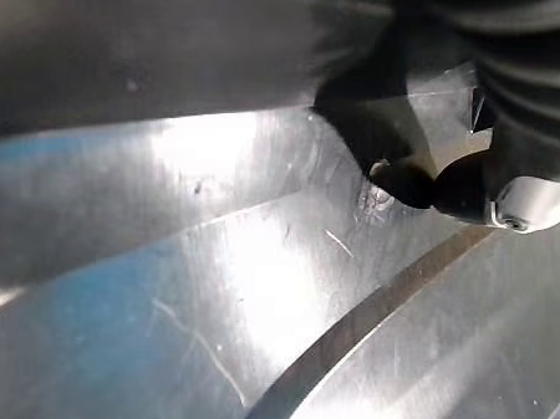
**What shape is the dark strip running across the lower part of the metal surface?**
A curved band

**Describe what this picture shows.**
A close-up of shiny, scratched metal surfaces with bright reflections and a bluish tint on the left, with a black ribbed part and a white rounded piece at the right.

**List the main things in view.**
Shiny metal surfaces, a dark curved strip, a black ribbed part, a white rounded piece

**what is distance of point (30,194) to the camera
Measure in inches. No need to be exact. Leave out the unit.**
3

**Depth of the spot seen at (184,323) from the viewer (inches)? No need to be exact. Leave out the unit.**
3

